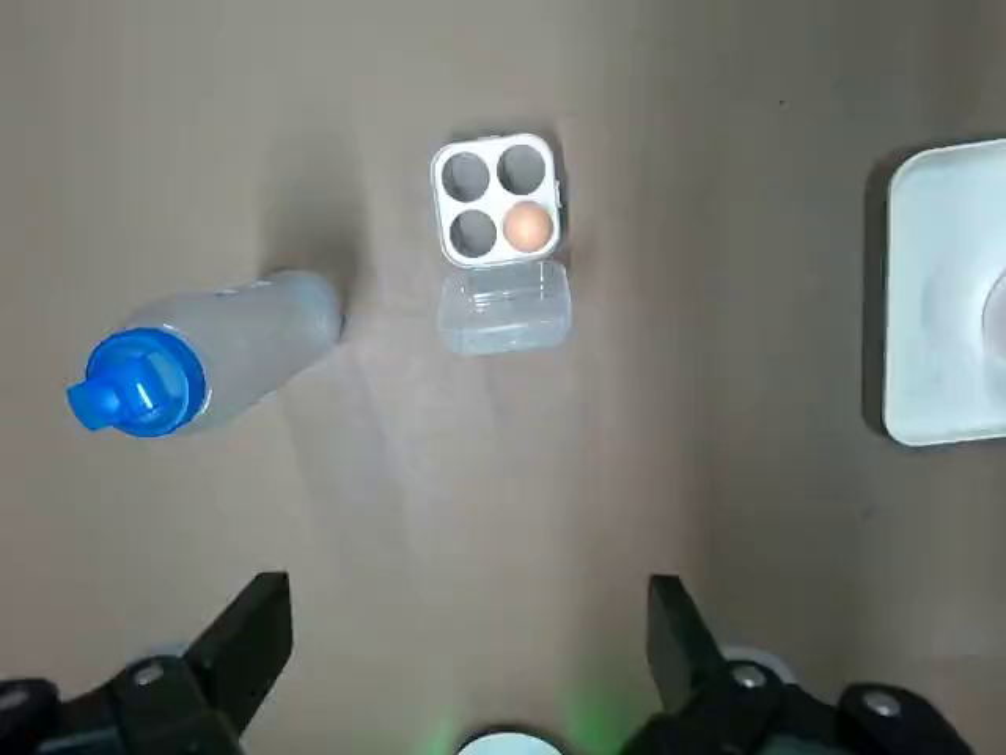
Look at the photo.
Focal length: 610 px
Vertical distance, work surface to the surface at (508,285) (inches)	1.5
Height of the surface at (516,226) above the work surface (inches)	2.2
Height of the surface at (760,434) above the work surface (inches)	0.0
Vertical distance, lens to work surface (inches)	22.2
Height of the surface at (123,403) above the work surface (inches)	10.1
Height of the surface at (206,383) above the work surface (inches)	9.1
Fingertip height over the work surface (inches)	16.8
